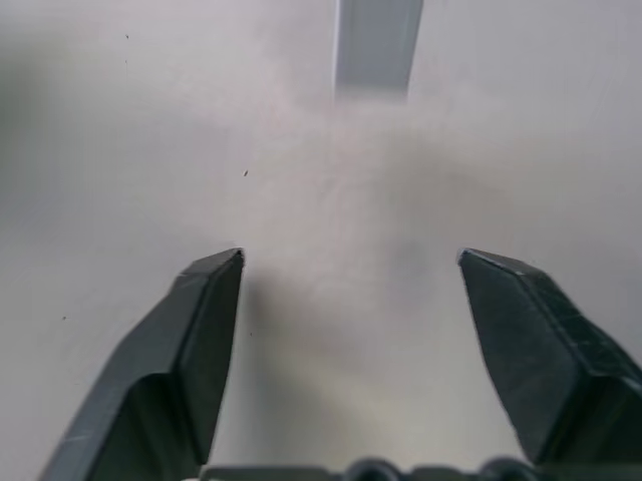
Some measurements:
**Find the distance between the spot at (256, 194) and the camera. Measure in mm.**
approximately 117 millimetres

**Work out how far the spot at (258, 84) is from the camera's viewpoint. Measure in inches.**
approximately 5.1 inches

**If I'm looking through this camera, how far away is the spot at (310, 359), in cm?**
approximately 10.1 centimetres

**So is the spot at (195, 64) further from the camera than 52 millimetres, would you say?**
yep

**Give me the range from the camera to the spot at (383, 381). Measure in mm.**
approximately 101 millimetres

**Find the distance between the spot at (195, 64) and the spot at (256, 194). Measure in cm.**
approximately 5.2 centimetres

